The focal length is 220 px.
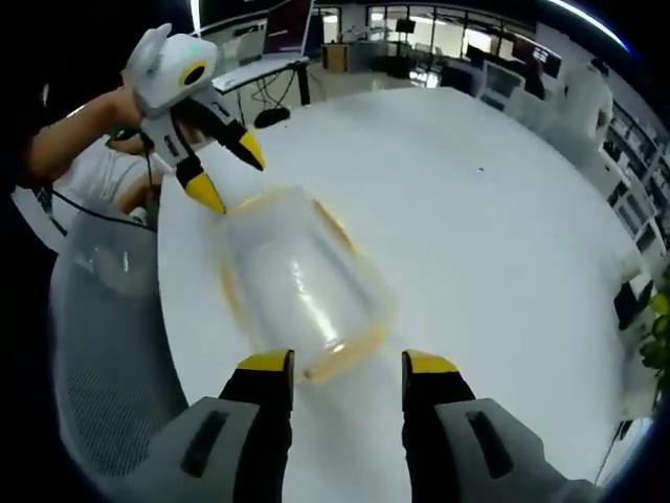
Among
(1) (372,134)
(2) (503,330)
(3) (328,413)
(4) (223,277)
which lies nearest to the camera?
(3) (328,413)

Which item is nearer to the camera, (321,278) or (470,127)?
(321,278)

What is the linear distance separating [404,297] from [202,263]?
0.260m

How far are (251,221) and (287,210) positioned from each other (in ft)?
0.175

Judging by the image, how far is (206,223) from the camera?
0.296 meters

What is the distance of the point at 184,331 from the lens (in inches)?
8.10

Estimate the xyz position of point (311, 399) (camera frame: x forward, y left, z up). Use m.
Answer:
(0.172, 0.030, -0.134)

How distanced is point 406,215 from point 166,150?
0.950ft

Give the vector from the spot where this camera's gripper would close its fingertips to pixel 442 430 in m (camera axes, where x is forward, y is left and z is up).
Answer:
(-0.083, -0.017, 0.005)

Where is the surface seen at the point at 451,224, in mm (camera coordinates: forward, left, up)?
(273, -146, 41)

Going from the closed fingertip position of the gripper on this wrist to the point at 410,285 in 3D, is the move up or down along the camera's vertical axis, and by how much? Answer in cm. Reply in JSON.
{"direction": "up", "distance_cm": 2.2}

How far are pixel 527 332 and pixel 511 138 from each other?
23.06 inches

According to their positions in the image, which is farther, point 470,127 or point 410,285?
point 470,127

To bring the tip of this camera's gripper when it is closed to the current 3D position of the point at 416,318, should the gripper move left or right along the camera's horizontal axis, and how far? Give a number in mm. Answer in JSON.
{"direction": "right", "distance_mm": 62}

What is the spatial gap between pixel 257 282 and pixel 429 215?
0.777 ft

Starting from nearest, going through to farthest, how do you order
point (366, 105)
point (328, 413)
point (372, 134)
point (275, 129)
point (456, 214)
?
point (328, 413)
point (456, 214)
point (372, 134)
point (275, 129)
point (366, 105)

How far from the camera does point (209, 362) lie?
0.619ft

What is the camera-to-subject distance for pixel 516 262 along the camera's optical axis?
0.777ft

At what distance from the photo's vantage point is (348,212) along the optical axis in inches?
11.43

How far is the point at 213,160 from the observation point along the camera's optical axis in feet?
1.328

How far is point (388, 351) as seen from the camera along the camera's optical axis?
19.4 cm

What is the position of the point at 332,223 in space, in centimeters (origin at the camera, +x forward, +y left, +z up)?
(28.1, 1.5, 4.0)

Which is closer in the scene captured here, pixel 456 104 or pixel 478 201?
pixel 478 201

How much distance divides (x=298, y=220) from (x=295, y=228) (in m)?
0.015

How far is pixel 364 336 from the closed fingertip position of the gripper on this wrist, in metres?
0.080

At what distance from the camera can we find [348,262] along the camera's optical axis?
24.9 cm

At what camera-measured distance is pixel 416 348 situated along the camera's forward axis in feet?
0.636
